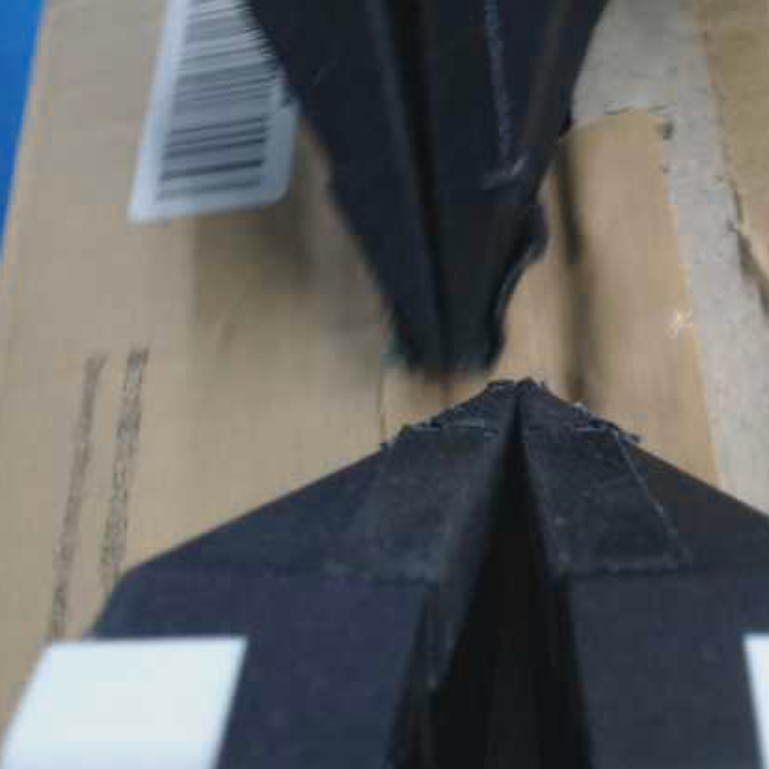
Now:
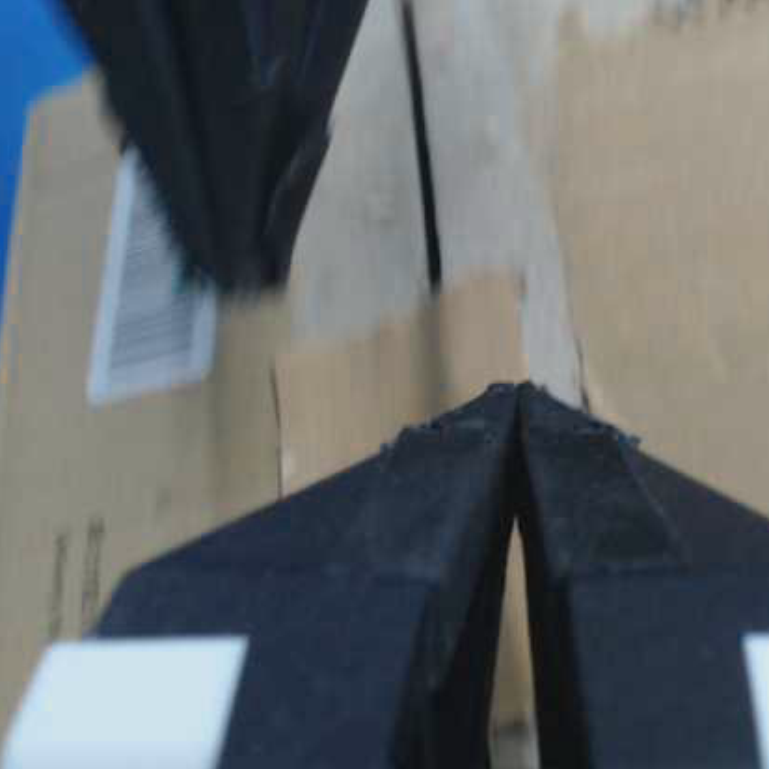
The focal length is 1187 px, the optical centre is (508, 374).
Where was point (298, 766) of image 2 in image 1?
on the gripper
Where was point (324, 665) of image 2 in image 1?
on the gripper
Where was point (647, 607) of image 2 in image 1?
on the gripper
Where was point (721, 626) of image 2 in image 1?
on the gripper
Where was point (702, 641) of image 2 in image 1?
on the gripper
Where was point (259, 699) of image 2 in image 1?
on the gripper
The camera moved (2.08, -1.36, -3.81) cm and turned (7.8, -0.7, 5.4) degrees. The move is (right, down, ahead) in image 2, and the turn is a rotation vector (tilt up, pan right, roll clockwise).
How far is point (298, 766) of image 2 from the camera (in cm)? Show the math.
Same point in image 1: it moves with the camera, so can't triangulate
Depth by eye ~ 5.9 cm
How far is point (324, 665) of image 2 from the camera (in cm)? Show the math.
Same point in image 1: it moves with the camera, so can't triangulate
Depth by eye ~ 6.5 cm
